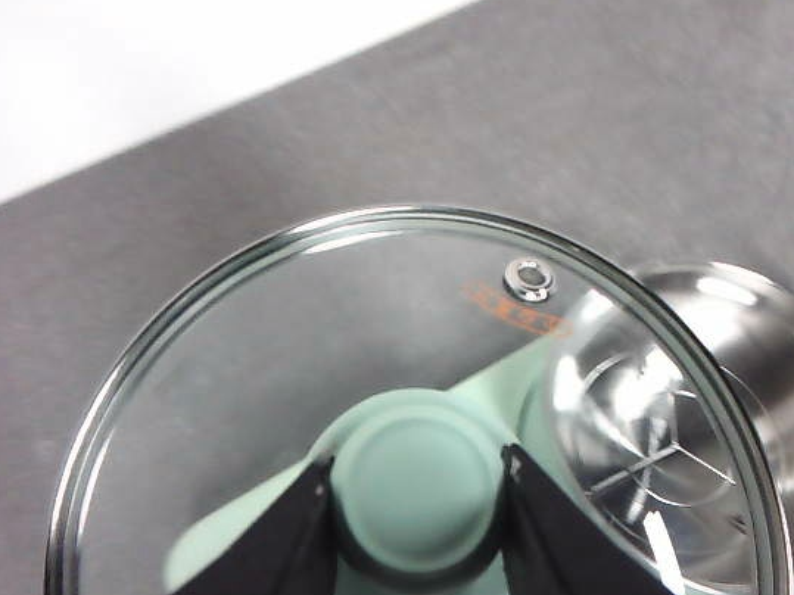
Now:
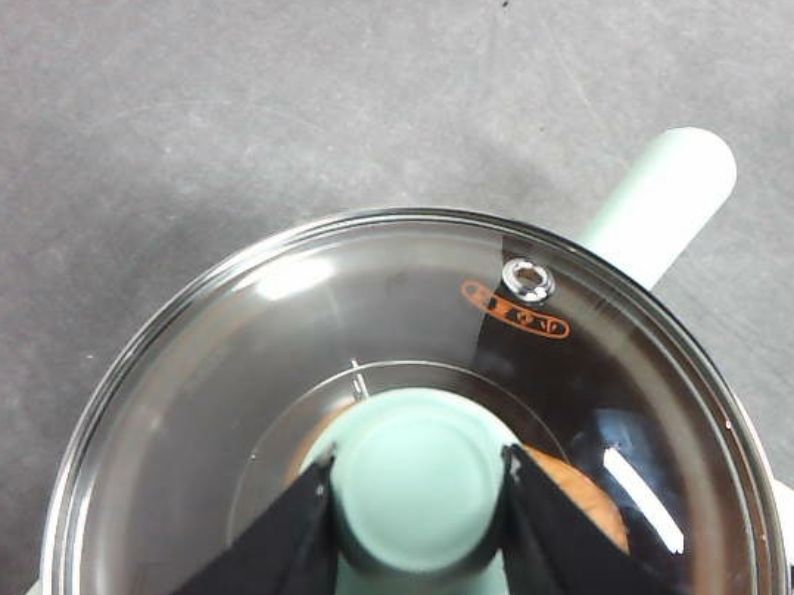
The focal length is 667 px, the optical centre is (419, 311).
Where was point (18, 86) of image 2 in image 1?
[461, 115]
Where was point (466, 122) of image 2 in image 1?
[748, 235]
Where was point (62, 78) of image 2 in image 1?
[489, 120]
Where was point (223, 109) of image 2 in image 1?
[584, 172]
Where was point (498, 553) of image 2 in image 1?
moved
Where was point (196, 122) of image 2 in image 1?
[565, 175]
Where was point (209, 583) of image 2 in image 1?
on the gripper
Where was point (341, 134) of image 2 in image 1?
[657, 213]
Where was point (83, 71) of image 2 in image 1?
[502, 119]
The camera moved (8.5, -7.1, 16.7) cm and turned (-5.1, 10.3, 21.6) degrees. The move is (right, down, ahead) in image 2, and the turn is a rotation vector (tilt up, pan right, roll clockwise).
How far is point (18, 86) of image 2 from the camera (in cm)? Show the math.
Match in image 1: (461, 115)
Lens distortion: small
Corrected for the turn = (461, 115) rotated by (5.1, -10.3, -21.6) degrees = (252, 68)
Shift in x = 252 - 18 = 234 px
Pixels from centre = 252 - 419 = -167 px
Depth = (focal length * move right - pixels from centre * move ahead) / shift = (667 * 8.5 - (-167) * 16.7) / 234 = (5669.5 - (-2788.9)) / 234 = 8458.4 / 234 = 36.1 cm
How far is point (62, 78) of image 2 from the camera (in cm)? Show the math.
Match in image 1: (489, 120)
Lens distortion: small
Corrected for the turn = (489, 120) rotated by (5.1, -10.3, -21.6) degrees = (282, 63)
Shift in x = 282 - 62 = 220 px
Pixels from centre = 282 - 419 = -137 px
Depth = (focal length * move right - pixels from centre * move ahead) / shift = (667 * 8.5 - (-137) * 16.7) / 220 = (5669.5 - (-2287.9)) / 220 = 7957.4 / 220 = 36.2 cm
